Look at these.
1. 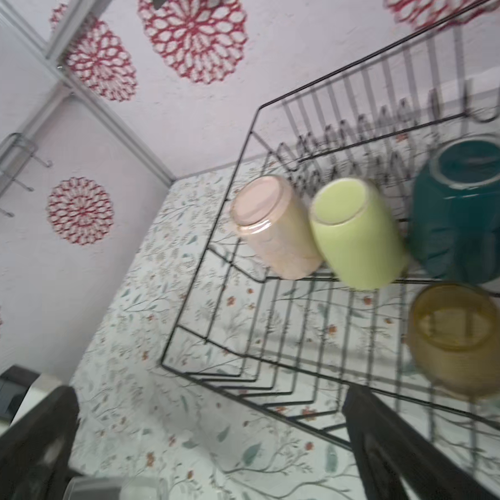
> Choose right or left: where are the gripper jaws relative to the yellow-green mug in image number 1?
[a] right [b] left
b
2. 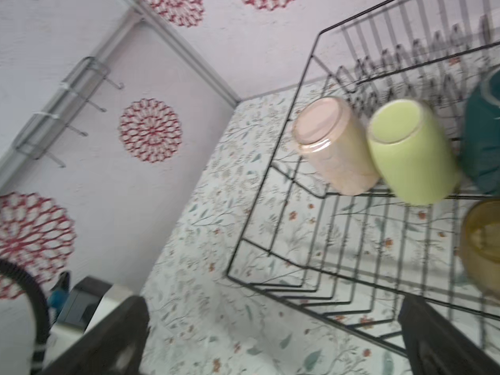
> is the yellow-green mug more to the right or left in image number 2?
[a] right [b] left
a
